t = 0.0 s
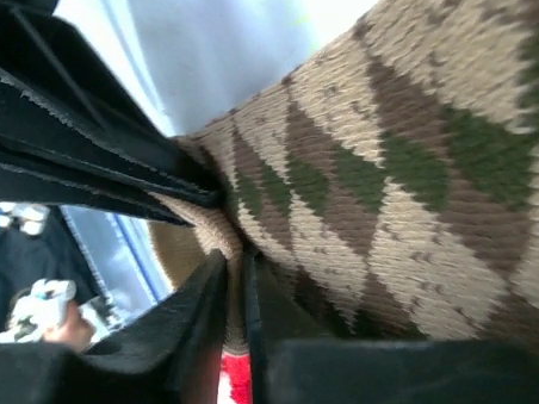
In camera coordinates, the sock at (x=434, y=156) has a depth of 68 mm.
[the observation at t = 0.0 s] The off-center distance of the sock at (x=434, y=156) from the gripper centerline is 32 mm right.
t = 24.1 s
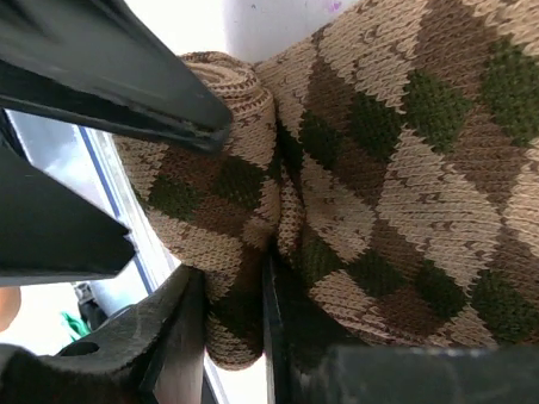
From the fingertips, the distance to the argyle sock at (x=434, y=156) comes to 81 mm.
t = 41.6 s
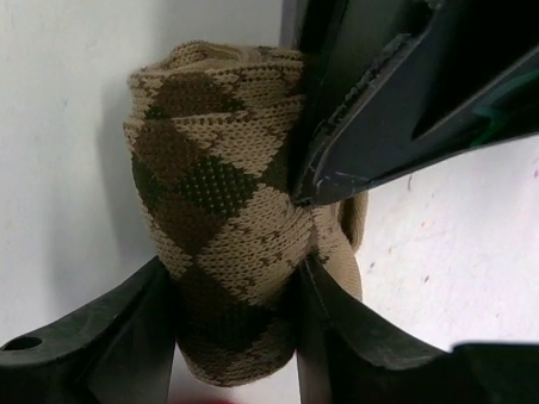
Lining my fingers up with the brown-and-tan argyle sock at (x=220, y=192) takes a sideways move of 2 mm left.
